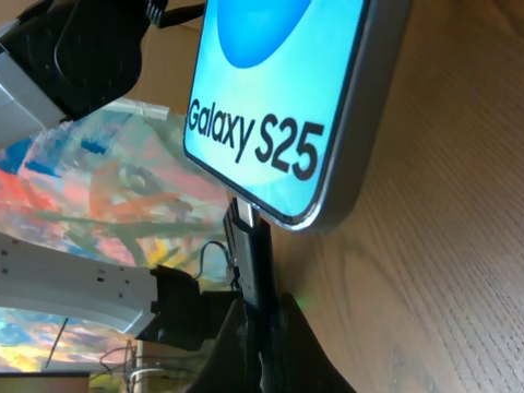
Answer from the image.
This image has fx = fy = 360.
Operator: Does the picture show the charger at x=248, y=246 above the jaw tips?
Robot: Yes.
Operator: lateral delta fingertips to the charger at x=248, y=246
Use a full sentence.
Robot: Taken left-right from the claw, the charger at x=248, y=246 is located 1 millimeter to the left.
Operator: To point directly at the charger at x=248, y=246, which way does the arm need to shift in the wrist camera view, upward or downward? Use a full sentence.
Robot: For the fingers to point right at the charger at x=248, y=246, the wrist-cam view says move up.
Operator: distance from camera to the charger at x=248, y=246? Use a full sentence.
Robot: Along the camera's viewing axis, the charger at x=248, y=246 is 82 millimeters out.
